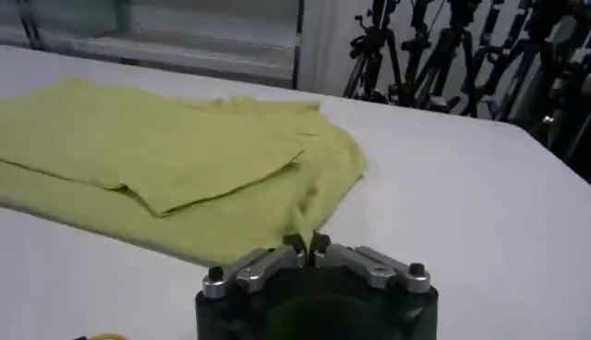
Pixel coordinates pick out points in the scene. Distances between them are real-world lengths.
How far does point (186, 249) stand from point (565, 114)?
1360 mm

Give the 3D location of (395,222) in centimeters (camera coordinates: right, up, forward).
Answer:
(9.1, -4.4, 28.8)

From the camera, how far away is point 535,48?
1033 mm

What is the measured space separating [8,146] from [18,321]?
0.846ft

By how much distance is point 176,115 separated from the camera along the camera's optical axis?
44.3cm

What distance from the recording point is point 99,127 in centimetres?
39.6

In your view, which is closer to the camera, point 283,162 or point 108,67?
point 283,162

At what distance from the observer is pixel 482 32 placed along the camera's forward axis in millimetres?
1133

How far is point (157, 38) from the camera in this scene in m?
1.34

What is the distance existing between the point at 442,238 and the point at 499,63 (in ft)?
3.97

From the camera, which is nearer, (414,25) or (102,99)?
(102,99)

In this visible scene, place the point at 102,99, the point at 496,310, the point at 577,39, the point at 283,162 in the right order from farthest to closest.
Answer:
1. the point at 577,39
2. the point at 102,99
3. the point at 283,162
4. the point at 496,310

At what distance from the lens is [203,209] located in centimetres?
27.9

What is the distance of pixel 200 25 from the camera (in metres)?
1.41

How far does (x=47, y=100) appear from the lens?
0.45 m

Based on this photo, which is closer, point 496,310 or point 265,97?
point 496,310

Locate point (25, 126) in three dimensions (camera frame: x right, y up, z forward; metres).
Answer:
(-0.344, 0.062, 0.380)

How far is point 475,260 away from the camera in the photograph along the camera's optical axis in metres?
0.25

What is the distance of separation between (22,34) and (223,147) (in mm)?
1371

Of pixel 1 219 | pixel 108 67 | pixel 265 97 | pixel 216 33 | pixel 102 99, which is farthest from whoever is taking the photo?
pixel 216 33

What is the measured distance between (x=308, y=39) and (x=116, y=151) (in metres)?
1.17

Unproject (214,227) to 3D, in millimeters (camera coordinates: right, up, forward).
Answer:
(-72, -44, 259)

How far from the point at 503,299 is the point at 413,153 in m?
0.24
